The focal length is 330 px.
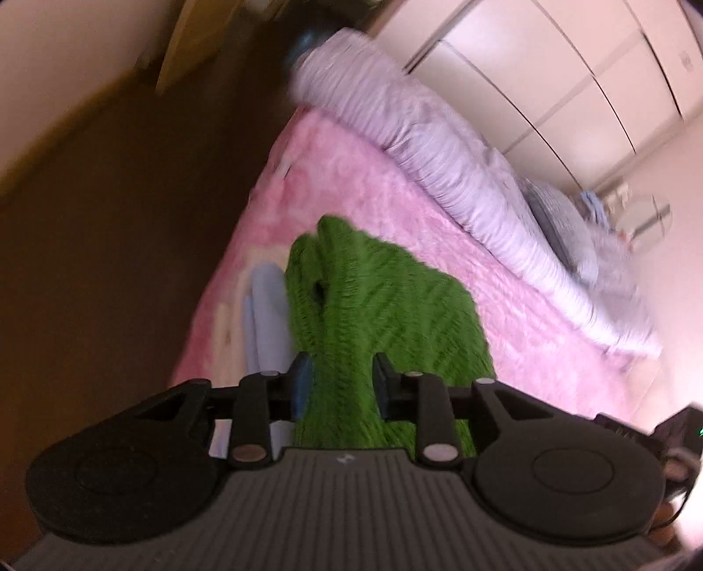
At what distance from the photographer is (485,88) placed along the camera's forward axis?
1640mm

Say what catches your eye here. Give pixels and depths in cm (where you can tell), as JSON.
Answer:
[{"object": "rolled lilac quilt", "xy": [462, 176], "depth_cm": 64.6}, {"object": "green knitted garment", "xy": [378, 303]}, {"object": "pink fluffy bed cover", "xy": [387, 193], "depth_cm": 60.1}]

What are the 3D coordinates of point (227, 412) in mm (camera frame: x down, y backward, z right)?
(39, -91, -37)

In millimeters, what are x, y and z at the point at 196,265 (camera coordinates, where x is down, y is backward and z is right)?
(-54, -864, -425)

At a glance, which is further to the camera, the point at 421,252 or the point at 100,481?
the point at 421,252

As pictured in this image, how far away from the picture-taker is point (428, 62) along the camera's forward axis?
1.56 m

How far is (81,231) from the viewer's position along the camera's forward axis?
0.69m

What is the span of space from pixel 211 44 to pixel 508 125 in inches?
72.28

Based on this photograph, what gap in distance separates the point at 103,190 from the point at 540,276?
1283 millimetres

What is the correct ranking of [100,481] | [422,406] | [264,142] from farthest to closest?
[264,142]
[422,406]
[100,481]

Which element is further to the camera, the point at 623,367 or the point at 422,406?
the point at 623,367

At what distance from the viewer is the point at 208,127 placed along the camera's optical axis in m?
1.11

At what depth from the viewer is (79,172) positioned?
73.0 cm

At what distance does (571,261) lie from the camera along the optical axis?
0.86 m

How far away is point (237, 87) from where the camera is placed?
4.344 feet

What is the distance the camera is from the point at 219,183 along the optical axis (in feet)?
3.37

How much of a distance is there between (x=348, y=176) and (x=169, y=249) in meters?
0.58

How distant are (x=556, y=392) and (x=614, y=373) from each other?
2.745 feet
